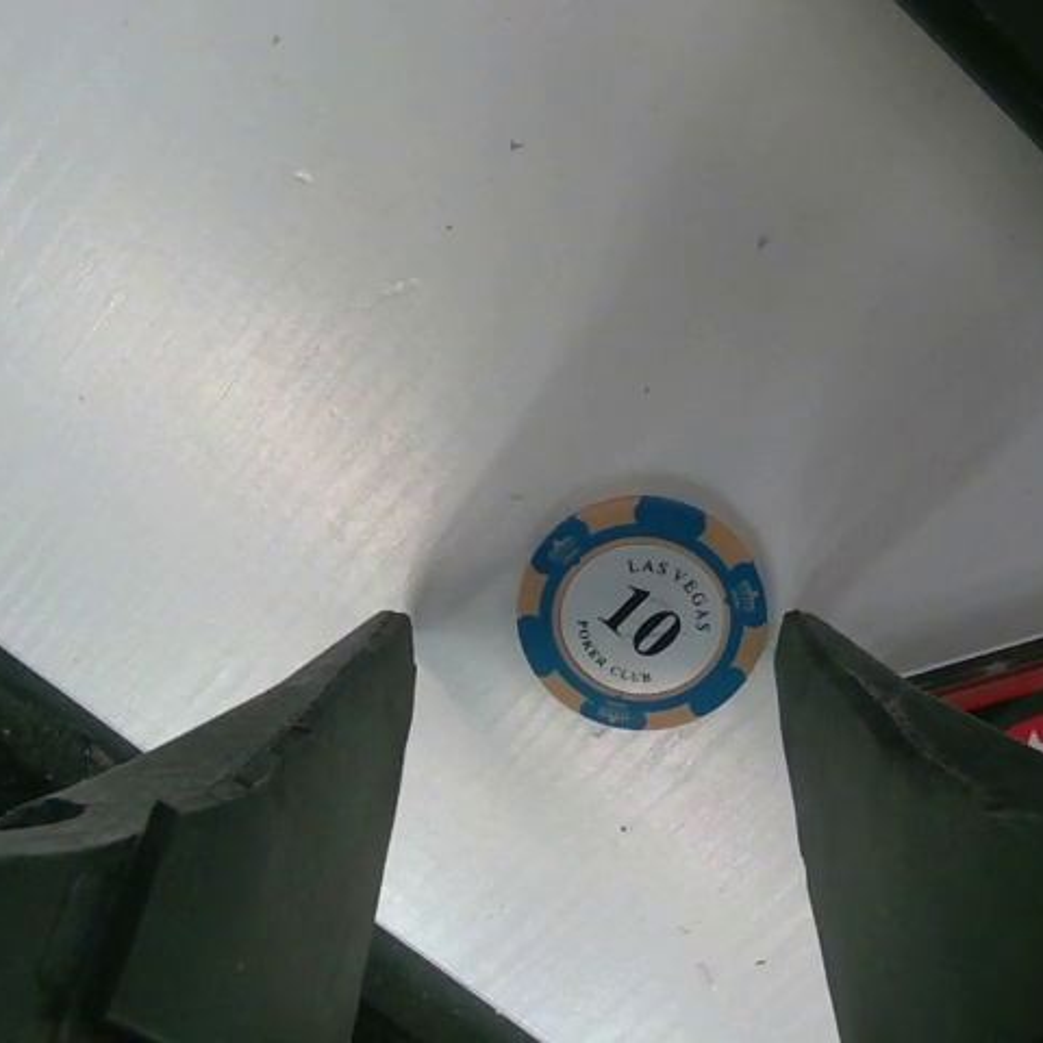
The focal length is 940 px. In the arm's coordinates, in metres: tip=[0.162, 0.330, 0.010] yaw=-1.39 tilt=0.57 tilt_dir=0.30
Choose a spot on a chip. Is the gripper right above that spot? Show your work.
Chip: pixel (646, 613)
Where the gripper would land: (597, 617)
Offset right in the picture ≈ 0.008 m
Offset up in the picture ≈ 0.001 m
Picture right, in the arm's axes = (cos(yaw), sin(yaw)) = (cos(-1.39), sin(-1.39)) = (0.180, -0.984)
Picture up, in the arm's axes = (-sin(yaw), cos(yaw)) = (0.984, 0.180)
Move = offset right × picture right + offset up × picture up = 0.008 × (0.180, -0.984) + 0.001 × (0.984, 0.180) = (0.002, -0.008) m
New position = tip + move = (0.162, 0.330) + (0.002, -0.008) = (0.164, 0.322) m
Length of the move = √(0.002² + (-0.008)²) = 0.008 m
Lined up (within 0.02 m)? 0.008 < 0.02, so yes
